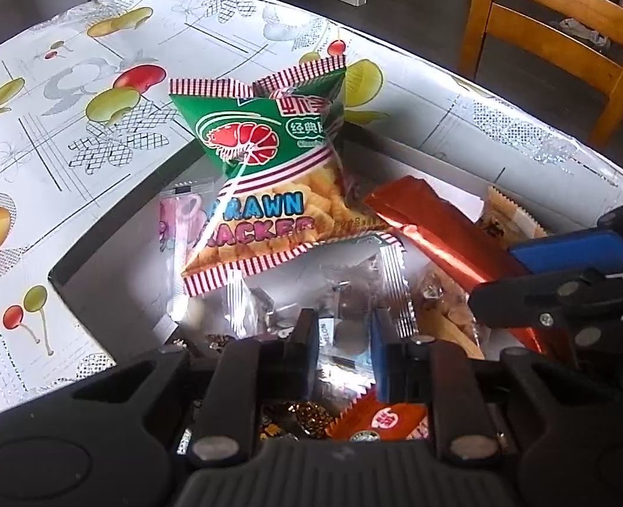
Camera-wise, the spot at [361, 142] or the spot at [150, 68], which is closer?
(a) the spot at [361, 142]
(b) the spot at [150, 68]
a
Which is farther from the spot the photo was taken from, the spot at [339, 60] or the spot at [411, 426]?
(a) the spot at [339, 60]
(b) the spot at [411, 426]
a
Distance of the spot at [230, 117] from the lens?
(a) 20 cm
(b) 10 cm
a
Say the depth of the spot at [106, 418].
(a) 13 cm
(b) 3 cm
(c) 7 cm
c
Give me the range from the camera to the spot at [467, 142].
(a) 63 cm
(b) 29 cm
b
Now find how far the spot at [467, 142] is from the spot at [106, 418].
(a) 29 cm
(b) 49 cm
a
